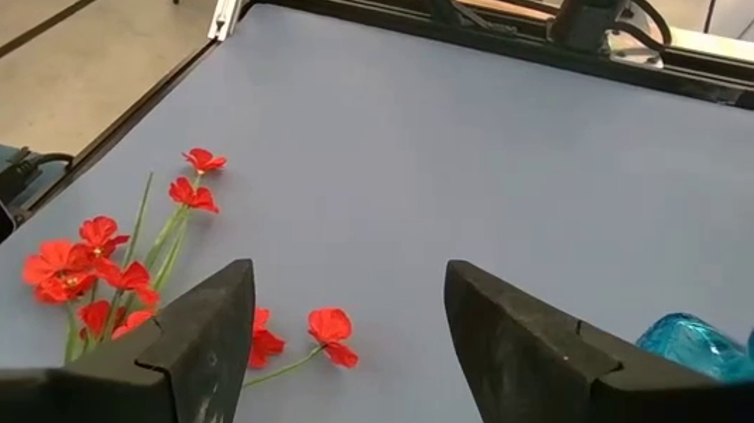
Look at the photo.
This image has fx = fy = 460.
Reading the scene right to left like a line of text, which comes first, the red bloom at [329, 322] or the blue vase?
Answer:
the blue vase
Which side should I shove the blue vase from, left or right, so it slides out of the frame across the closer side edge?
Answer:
left
